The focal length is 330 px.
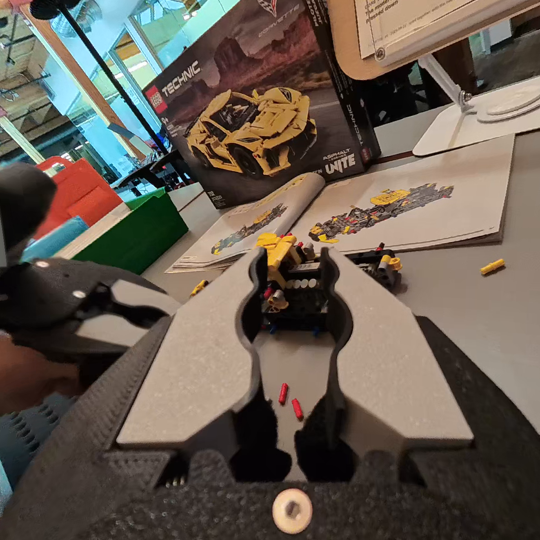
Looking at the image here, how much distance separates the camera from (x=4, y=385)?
26.5cm

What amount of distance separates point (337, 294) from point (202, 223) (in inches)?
26.69

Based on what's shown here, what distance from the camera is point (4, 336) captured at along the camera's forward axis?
10.48 inches

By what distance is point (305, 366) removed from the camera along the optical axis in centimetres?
25.4

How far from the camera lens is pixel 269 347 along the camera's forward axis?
0.29 meters

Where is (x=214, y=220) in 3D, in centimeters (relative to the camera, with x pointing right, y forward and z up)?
(-11.3, 72.0, 10.4)

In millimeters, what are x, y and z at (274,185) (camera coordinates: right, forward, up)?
(13, 617, 154)

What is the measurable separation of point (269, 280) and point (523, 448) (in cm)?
23.5

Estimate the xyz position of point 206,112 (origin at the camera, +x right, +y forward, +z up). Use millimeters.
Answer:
(-106, 598, 273)

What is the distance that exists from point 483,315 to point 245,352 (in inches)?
7.48

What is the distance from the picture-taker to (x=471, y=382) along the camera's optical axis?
2.73 inches

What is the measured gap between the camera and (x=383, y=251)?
0.896ft

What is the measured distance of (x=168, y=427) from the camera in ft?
0.22

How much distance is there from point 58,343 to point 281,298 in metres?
0.15

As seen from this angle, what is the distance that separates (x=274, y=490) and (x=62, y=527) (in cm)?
3.3

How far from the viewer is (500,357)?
0.18 meters

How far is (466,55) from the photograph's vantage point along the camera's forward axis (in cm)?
207.6
